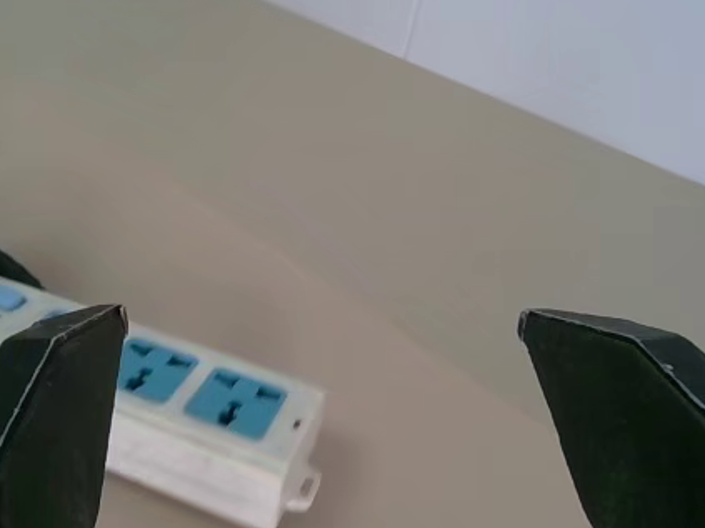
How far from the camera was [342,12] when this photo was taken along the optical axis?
83.6 cm

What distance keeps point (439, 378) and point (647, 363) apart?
29.5 cm

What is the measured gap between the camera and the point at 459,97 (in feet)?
2.488

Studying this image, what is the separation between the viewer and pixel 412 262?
1.495 ft

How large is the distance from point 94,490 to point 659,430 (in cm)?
6.9

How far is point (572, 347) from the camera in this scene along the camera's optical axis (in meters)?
0.094

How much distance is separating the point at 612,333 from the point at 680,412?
14mm

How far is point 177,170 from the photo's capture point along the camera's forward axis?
48.6 centimetres

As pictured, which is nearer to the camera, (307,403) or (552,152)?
(307,403)

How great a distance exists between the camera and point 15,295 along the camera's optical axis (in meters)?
0.296

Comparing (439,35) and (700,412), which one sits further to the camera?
(439,35)

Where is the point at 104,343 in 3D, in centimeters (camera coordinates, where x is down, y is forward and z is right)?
(1.1, 9.0, -3.5)

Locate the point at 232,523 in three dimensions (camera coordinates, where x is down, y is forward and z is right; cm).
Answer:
(10.5, 26.4, -4.9)

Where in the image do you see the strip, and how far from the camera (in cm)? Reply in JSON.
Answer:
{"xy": [185, 397], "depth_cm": 26.4}

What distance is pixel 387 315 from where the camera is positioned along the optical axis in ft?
1.323

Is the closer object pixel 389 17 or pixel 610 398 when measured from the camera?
pixel 610 398

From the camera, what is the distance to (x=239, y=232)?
17.33 inches

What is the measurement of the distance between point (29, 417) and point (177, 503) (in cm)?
22.2
